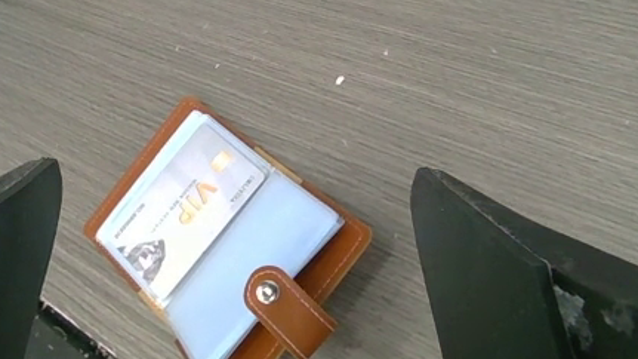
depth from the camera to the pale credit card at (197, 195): 0.351 m
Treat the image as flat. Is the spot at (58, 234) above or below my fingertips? Below
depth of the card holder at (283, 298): 0.265 m
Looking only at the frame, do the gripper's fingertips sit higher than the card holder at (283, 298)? Yes
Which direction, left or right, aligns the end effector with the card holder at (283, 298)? Right
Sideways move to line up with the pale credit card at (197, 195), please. 0.022 m left
